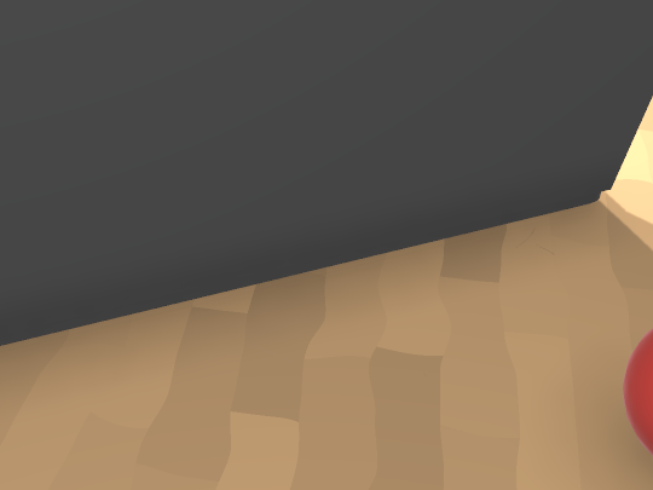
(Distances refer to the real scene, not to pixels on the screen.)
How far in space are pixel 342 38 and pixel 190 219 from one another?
0.096m

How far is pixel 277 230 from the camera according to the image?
0.420 meters

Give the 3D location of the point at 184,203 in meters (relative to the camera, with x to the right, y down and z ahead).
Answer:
(-0.055, -0.016, 0.387)

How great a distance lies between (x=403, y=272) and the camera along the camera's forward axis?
457 mm

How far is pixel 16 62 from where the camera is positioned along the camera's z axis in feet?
1.015

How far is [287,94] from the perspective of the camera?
14.31 inches

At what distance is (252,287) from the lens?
0.447m

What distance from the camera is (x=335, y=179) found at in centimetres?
41.0

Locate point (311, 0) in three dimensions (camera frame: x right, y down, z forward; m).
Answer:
(-0.005, -0.082, 0.335)

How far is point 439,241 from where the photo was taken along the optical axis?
0.477 metres

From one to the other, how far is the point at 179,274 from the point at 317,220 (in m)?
0.062

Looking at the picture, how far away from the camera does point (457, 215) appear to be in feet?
1.517

